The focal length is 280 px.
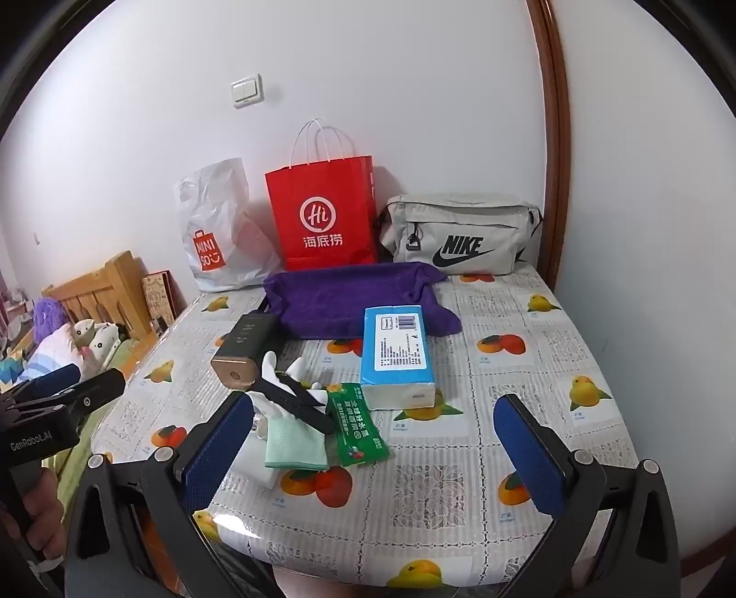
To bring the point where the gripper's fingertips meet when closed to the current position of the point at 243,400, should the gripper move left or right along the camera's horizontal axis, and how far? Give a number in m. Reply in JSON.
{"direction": "left", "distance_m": 0.051}

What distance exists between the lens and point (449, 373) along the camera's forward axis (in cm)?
39.7

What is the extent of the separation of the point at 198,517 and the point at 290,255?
599 millimetres

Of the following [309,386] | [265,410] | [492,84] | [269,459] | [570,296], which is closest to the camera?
[269,459]

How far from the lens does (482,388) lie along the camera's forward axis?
36.8cm

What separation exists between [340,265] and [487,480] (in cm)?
55.3

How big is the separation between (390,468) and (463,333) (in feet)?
0.876

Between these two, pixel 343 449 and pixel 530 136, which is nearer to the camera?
pixel 343 449

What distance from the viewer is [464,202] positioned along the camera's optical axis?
58.5 cm

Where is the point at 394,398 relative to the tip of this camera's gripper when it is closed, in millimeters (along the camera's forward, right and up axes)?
(211, 24, -70)

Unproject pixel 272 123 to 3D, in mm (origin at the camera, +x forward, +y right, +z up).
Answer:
(588, -268, 499)

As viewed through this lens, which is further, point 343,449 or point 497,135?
point 497,135

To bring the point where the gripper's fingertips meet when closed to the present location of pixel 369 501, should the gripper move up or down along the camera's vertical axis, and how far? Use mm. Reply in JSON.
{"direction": "down", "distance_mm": 165}

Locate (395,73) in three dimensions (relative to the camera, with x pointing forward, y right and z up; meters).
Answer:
(0.508, 0.053, 0.586)

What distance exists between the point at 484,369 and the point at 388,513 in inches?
9.73

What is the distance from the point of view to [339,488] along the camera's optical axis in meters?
0.270

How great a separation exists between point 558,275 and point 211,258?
0.940 meters

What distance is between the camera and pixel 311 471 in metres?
0.289

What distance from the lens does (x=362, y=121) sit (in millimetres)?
587

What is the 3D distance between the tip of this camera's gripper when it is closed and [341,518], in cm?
21.3

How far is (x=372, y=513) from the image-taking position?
0.797 ft

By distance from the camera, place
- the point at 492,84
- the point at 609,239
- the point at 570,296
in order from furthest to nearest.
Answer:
the point at 570,296, the point at 492,84, the point at 609,239

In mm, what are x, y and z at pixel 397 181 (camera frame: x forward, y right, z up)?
(670, 59, 338)

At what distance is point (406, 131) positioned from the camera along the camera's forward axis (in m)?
0.597

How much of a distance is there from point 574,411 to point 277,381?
0.400 metres

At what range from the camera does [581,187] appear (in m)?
0.512

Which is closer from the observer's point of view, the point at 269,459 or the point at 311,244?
the point at 269,459
